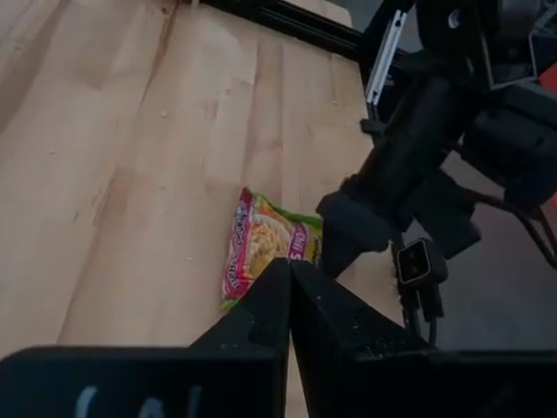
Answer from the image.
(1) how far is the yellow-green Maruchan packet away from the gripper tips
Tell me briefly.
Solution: About 28.8 centimetres from the yellow-green Maruchan packet.
